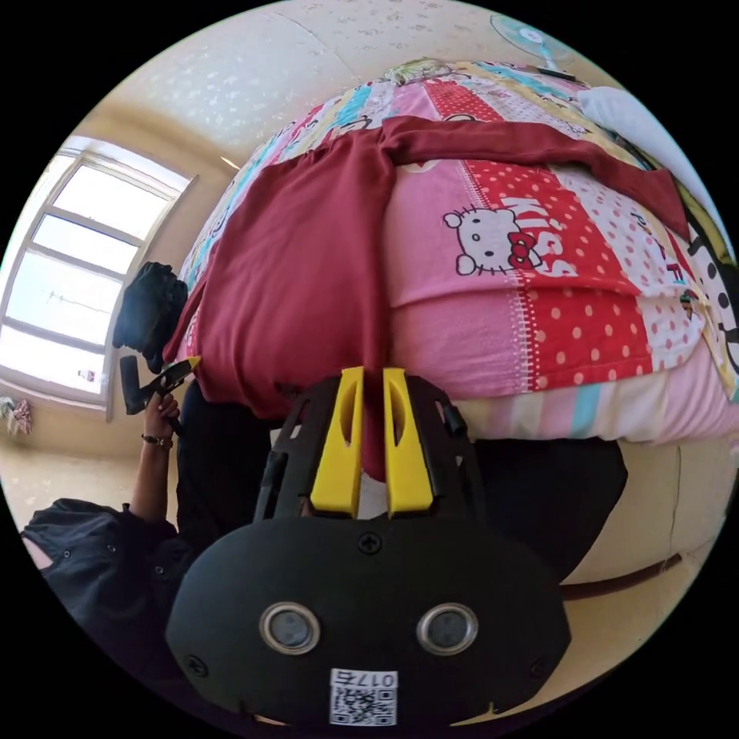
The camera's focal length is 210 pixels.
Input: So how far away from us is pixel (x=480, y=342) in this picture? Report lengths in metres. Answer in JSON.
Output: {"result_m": 0.145}
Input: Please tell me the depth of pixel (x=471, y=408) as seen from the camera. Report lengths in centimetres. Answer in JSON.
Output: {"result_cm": 15.9}
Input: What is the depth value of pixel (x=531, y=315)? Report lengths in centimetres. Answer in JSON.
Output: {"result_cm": 12.7}
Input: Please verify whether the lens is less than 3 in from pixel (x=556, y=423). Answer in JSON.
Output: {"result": false}
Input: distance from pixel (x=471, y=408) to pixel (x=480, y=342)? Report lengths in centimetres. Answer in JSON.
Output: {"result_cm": 5.2}
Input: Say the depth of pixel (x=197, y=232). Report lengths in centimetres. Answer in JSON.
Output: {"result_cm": 115.2}
